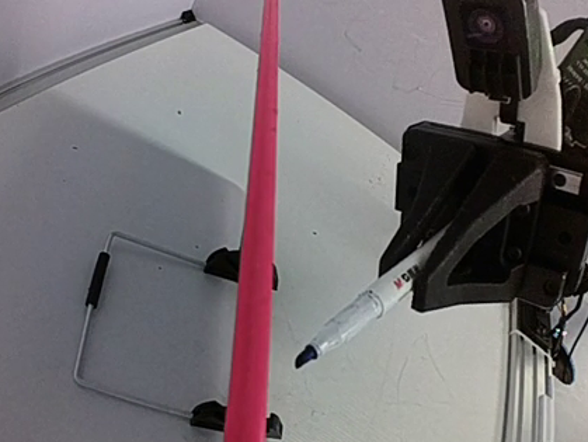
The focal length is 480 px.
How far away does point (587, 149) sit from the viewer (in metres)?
0.236

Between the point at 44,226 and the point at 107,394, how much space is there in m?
0.172

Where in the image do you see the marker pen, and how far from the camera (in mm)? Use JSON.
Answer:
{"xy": [368, 307], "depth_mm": 141}

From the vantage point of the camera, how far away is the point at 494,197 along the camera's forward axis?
175 mm

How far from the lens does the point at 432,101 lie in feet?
2.671

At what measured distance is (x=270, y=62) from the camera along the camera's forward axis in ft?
0.462

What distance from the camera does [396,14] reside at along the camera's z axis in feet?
2.490

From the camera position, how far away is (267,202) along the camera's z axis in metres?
0.093

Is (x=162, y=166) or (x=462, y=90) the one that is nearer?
(x=162, y=166)

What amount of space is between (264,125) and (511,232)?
0.444 ft

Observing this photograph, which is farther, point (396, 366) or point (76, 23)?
point (76, 23)

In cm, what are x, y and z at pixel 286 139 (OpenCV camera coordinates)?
(-0.9, -11.8, 69.0)

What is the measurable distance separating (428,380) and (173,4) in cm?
74.7

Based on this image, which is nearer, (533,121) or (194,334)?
(533,121)

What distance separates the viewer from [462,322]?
23.99 inches

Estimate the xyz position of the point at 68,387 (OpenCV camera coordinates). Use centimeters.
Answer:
(-16.9, 12.5, 31.6)

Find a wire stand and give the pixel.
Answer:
(97, 279)

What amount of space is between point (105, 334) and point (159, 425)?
3.46 inches

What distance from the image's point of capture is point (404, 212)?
24.4 centimetres
